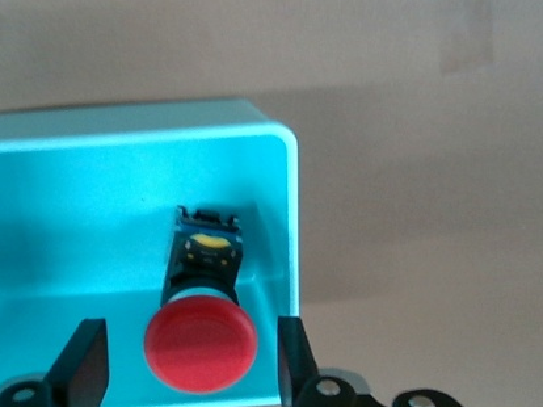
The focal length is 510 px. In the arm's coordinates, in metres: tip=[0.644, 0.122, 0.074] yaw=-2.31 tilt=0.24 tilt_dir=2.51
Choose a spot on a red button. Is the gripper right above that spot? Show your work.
Red button: at (201, 339)
Where the gripper would land: (192, 340)
Offset right in the image ≈ 0.003 m
Offset up in the image ≈ 0.000 m
Image right, in the arm's axes = (cos(yaw), sin(yaw)) = (cos(-2.31), sin(-2.31)) = (-0.674, -0.739)
Image up, in the arm's axes = (-sin(yaw), cos(yaw)) = (0.739, -0.674)
Move = offset right × image right + offset up × image up = 0.003 × (-0.674, -0.739) + 0.000 × (0.739, -0.674) = (-0.002, -0.002) m
Target = tip + move = (0.644, 0.122) + (-0.002, -0.002) = (0.642, 0.120) m
Length of the move = √((-0.002)² + (-0.002)²) = 0.003 m
Lined up (within 0.02 m)? 0.003 < 0.02, so yes
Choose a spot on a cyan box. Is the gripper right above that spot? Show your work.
Cyan box: at (0, 230)
Where the gripper would land: (192, 340)
Offset right in the image ≈ -0.090 m
Offset up in the image ≈ 0.006 m
Image right, in the arm's axes = (cos(yaw), sin(yaw)) = (cos(-2.31), sin(-2.31)) = (-0.674, -0.739)
Image up, in the arm's axes = (-sin(yaw), cos(yaw)) = (0.739, -0.674)
Move = offset right × image right + offset up × image up = -0.090 × (-0.674, -0.739) + 0.006 × (0.739, -0.674) = (0.065, 0.062) m
Target = tip + move = (0.644, 0.122) + (0.065, 0.062) = (0.709, 0.184) m
Length of the move = √(0.065² + 0.062²) = 0.090 m
Lined up (within 0.02 m)? 0.090 ≥ 0.02, so no
